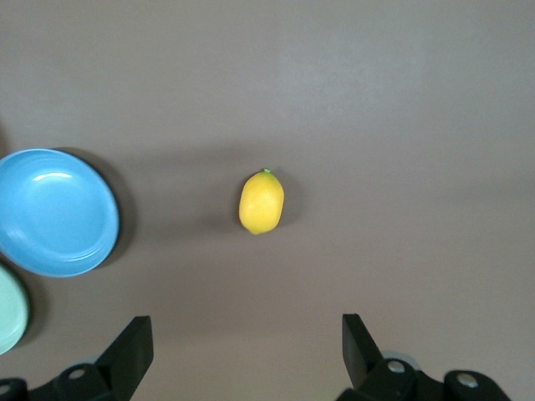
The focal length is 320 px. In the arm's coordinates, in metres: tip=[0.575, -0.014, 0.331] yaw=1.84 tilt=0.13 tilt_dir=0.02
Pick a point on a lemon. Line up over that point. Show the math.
Lemon: at (262, 203)
Spot straight below the gripper: (266, 195)
Error right in the picture ≈ -0.005 m
Error up in the picture ≈ -0.010 m
Picture right, in the arm's axes = (cos(yaw), sin(yaw)) = (cos(1.84), sin(1.84)) = (-0.266, 0.964)
Picture up, in the arm's axes = (-sin(yaw), cos(yaw)) = (-0.964, -0.266)
Move = error right × picture right + error up × picture up = -0.005 × (-0.266, 0.964) + (-0.010) × (-0.964, -0.266) = (0.011, -0.002) m
Goal = tip + move = (0.575, -0.014) + (0.011, -0.002) = (0.586, -0.016) m
Distance to move = √(0.011² + (-0.002)²) = 0.011 m
Lined up to begin with (within 0.02 m)? 0.011 < 0.02, so yes
